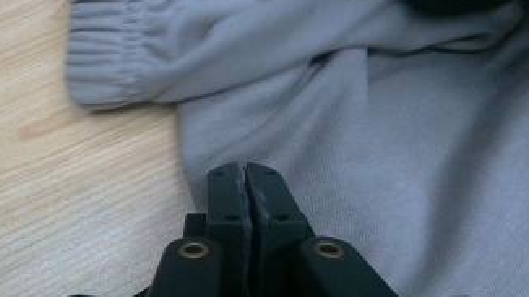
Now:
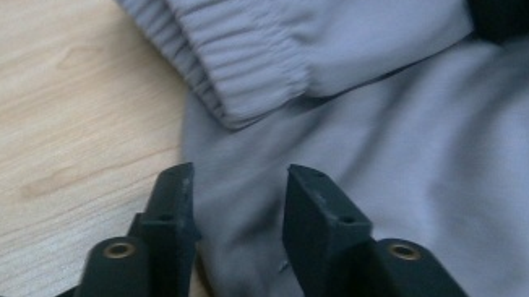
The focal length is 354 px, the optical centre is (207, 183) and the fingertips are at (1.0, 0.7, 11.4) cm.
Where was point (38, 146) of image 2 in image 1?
[35, 91]
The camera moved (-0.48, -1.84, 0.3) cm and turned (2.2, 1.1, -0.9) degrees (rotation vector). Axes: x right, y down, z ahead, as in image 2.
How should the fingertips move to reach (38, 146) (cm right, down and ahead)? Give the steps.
In image 1: (35, 91)
Lens distortion: small
With the camera's turn undone = (35, 91) rotated by (-2.2, -1.1, 0.9) degrees = (30, 102)
Disparity in y = 102 − 146 = -44 px
Pixels from centre = 102 − 183 = -81 px
Depth = (focal length × move down − pixels from centre × move ahead) / disparity = (354 × (-1.84) − (-81) × 0.3) / (-44) = (-651.36 − (-24.3)) / (-44) = -627.06 / (-44) = 14.3 cm
Right of the camera = (x − centre x) × depth / focal length = (38 − 207) × 14.3 / 354 = -6.8 cm
Down from the camera = (y − centre y) × depth / focal length = (146 − 183) × 14.3 / 354 = -1.5 cm
From the fingertips = (right, down, depth) − fingertips = (-6.8, -1.5, 14.3) − (1.0, 0.7, 11.4) = (-7.8, -2.2, 2.9) cm
Between the fingers? no
